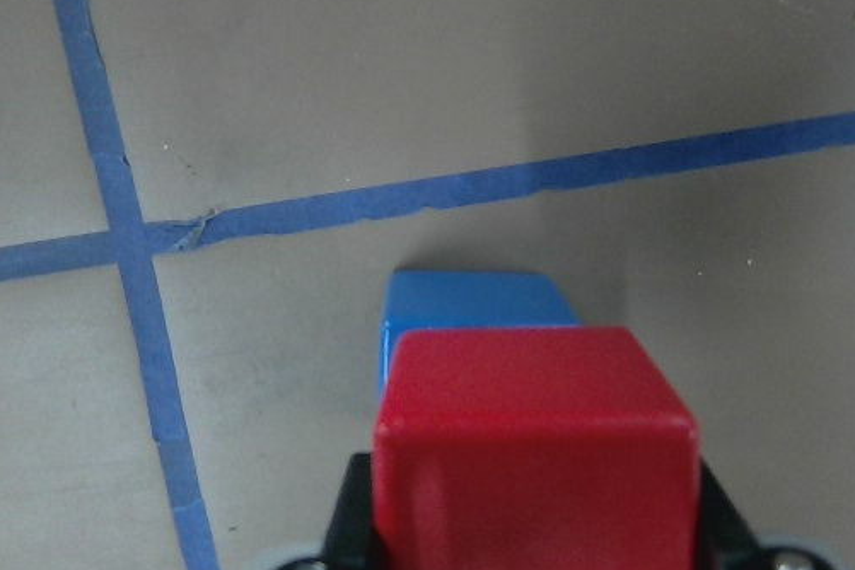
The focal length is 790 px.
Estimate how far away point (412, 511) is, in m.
0.12
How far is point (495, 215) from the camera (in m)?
0.24
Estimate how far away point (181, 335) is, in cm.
23.7
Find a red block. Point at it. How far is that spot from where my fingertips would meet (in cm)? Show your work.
Where the fingertips would meet: at (522, 492), depth ≈ 16.0 cm
Red block: at (538, 449), depth ≈ 11.9 cm
Forward = object depth − fingertip depth = 11.9 − 16.0 = -4.1 cm
Right of the fingertips ≈ -0.1 cm
Down from the fingertips ≈ -2.1 cm
Total distance = √(forward² + right² + down²) = √((-4.1)² + (-0.1)² + (-2.1)²) = 4.6 cm
